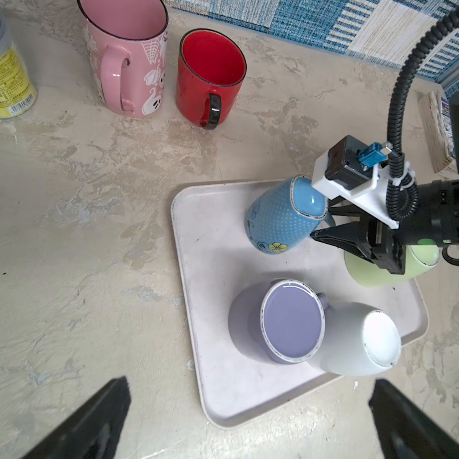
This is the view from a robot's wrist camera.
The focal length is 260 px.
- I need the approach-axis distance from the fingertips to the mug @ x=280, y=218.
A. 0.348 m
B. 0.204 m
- B. 0.204 m
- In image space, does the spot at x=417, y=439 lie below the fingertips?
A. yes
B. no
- A. yes
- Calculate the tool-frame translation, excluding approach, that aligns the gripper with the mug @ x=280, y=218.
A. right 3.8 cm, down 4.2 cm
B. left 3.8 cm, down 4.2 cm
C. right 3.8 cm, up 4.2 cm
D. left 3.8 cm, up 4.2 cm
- A. right 3.8 cm, down 4.2 cm
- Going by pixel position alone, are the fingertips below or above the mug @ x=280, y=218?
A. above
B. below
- B. below
